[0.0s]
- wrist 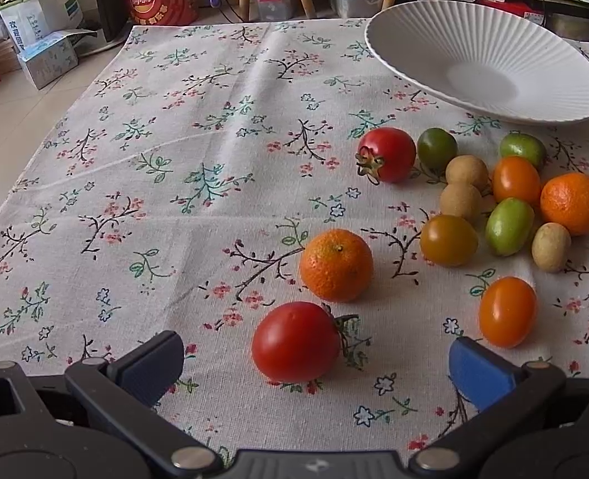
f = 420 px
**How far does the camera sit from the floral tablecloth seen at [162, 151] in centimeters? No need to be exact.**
~30 cm

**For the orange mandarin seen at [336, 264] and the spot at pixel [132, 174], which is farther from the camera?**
the spot at pixel [132, 174]

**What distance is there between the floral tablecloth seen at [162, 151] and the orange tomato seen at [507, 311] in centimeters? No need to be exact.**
~26 cm

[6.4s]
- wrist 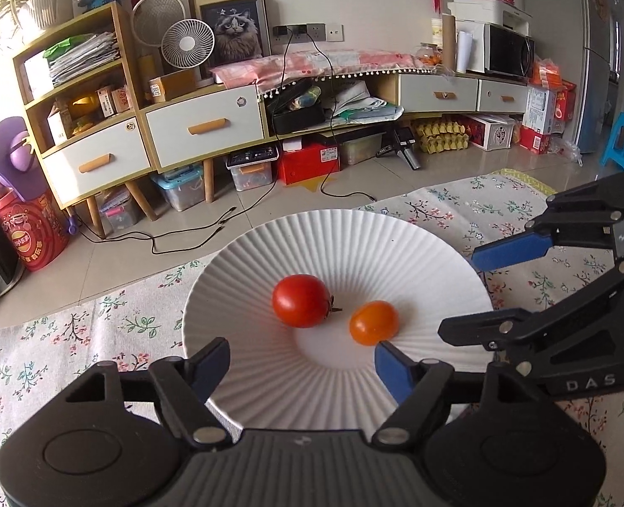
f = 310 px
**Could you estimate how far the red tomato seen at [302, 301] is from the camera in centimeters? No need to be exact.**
~21 cm

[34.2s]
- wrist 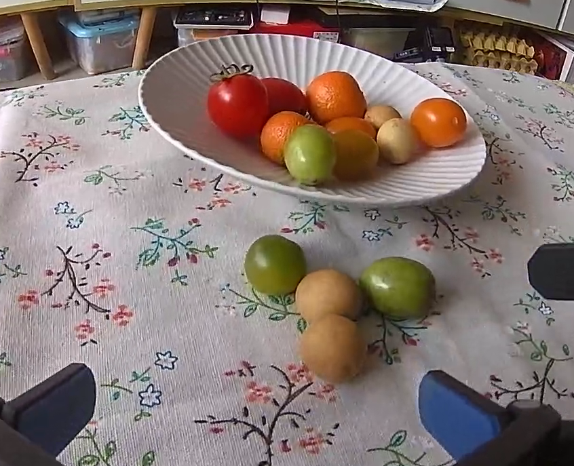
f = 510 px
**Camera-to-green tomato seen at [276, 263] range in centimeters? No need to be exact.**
~22 cm

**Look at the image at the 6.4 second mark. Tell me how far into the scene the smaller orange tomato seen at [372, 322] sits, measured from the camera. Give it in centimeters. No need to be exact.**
~20 cm

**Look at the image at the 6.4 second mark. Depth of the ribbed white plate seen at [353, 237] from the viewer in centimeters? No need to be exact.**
~27 cm

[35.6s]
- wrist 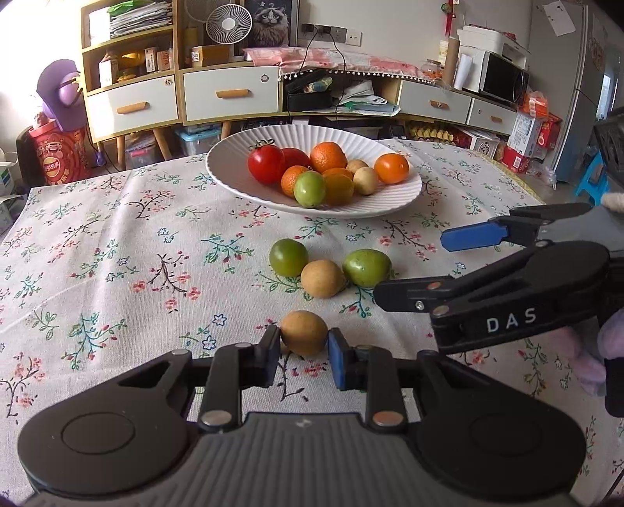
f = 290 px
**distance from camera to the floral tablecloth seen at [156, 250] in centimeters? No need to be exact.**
~22 cm

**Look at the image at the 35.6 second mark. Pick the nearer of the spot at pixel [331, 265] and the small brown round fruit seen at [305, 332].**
the small brown round fruit seen at [305, 332]

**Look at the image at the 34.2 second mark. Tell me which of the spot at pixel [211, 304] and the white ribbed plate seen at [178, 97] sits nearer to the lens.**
the spot at pixel [211, 304]

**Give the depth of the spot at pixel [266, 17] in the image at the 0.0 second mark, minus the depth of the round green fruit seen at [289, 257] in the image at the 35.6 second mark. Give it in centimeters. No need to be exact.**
99 cm

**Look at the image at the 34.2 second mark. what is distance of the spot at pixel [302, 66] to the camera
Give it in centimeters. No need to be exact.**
~36 cm

